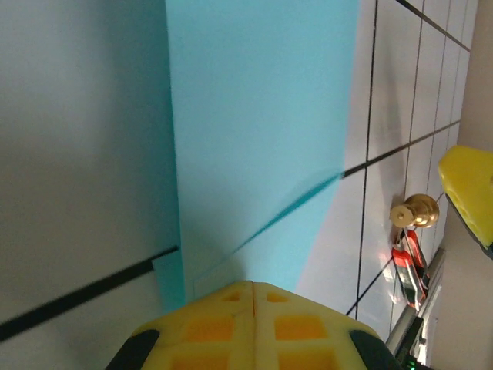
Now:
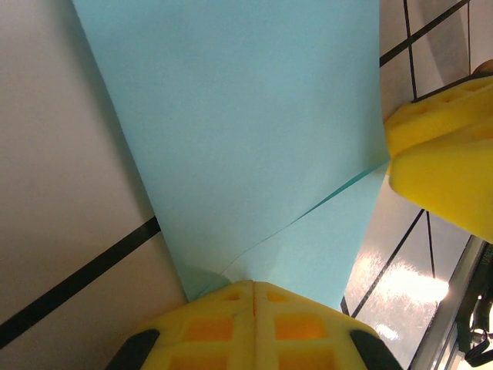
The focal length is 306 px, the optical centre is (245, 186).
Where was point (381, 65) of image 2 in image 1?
[344, 177]
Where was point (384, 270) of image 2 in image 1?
hidden
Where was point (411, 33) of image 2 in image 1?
[369, 159]
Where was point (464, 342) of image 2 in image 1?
out of view
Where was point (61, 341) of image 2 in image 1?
[31, 358]
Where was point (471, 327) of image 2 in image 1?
out of view
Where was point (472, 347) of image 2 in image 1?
out of view
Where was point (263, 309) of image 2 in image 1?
on the gripper
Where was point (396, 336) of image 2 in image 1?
out of view
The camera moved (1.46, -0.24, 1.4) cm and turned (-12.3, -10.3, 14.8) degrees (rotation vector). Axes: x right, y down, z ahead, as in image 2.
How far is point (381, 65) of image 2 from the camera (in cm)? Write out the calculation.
Match in image 1: (344, 177)
Lens distortion: small
Without the rotation = (344, 177) rotated by (12.3, 10.3, -14.8) degrees = (399, 71)
Shift in x = 399 - 381 = 18 px
Pixels from centre = 399 - 245 = 154 px
Depth = (focal length * move right - pixels from centre * move ahead) / shift = (306 * 1.46 - 154 * 1.4) / 18 = (446.76 - 215.6) / 18 = 231.16 / 18 = 12.8 cm
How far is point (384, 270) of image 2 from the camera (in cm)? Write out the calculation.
Match in image 1: hidden, so can't triangulate
Depth ≈ 16.4 cm
